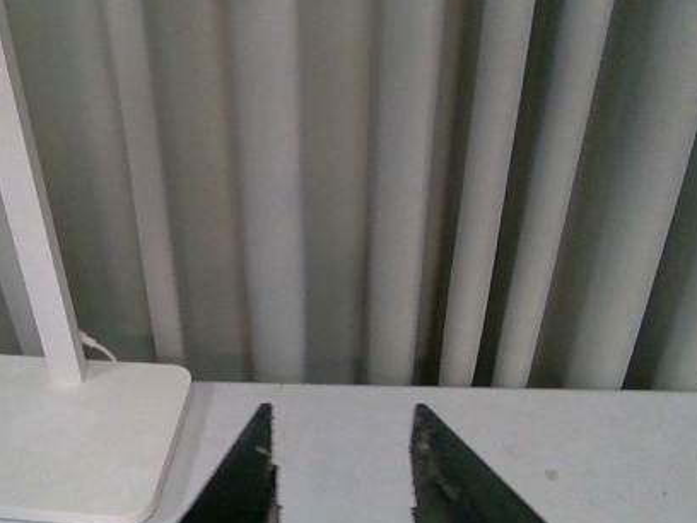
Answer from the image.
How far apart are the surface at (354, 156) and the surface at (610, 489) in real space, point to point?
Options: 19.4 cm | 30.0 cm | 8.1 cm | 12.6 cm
30.0 cm
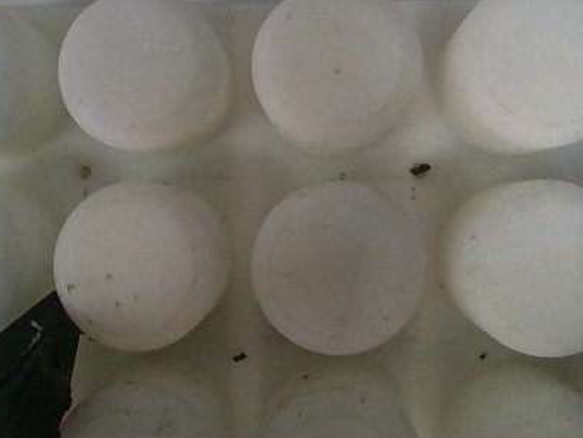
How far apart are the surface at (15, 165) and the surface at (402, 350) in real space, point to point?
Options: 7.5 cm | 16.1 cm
7.5 cm
